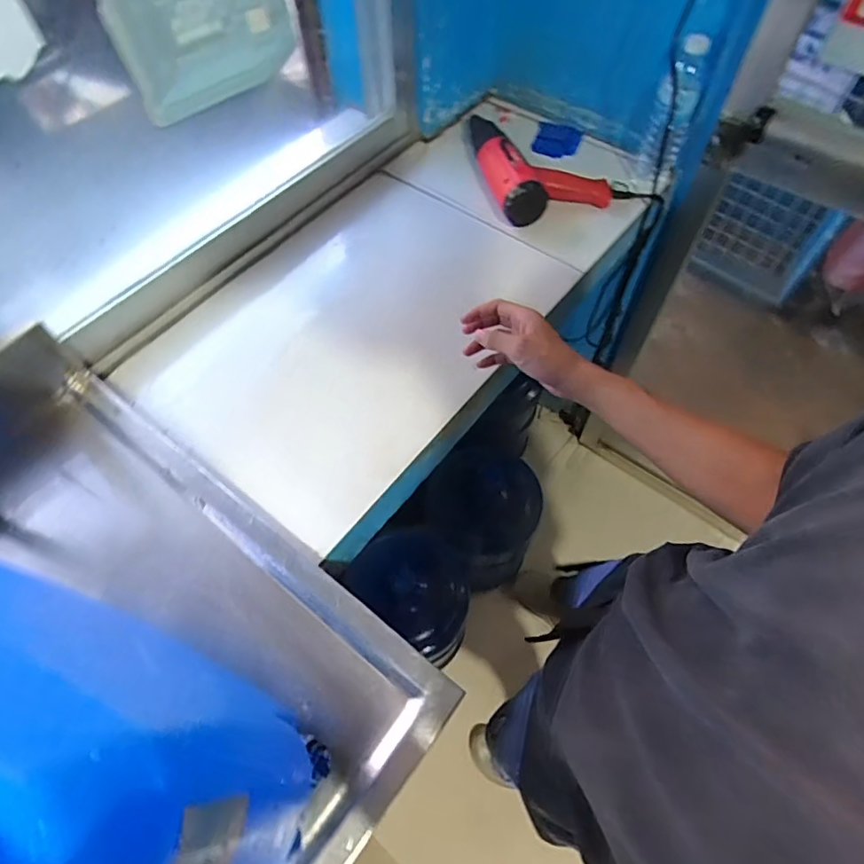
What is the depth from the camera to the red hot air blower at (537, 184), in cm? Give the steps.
Edges: (467, 126), (612, 201)
Physical size parallel to the image plane ≈ 28.9 cm
Size in the image = sqrt((612 - 467)^2 + (201 - 126)^2) = 163 px
Focal length ≈ 540 px
Depth = focal length * physical size / size in the image = 540 * 28.9 / 163 = 95.7 cm
